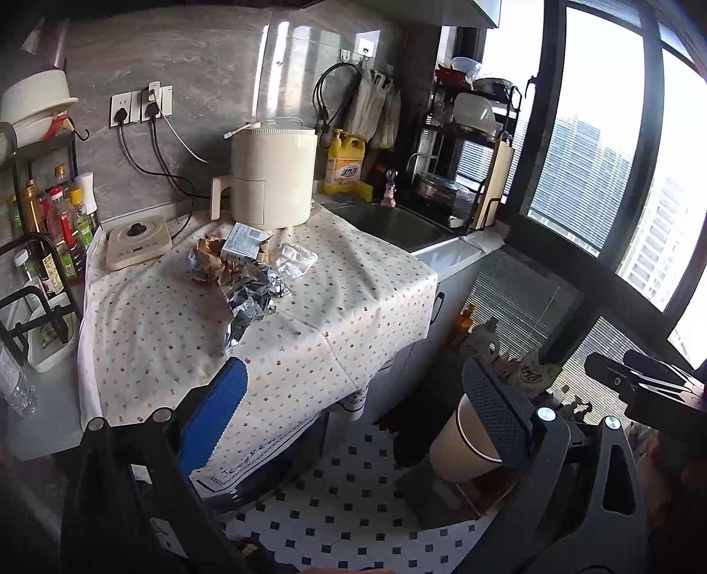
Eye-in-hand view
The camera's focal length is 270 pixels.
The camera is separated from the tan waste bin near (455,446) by 0.54 m.
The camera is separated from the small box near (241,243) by 0.46 m.
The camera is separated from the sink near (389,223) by 0.98 m.
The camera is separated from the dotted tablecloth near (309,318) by 0.43 m.
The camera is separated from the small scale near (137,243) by 0.48 m.
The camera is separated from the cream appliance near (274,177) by 0.57 m.
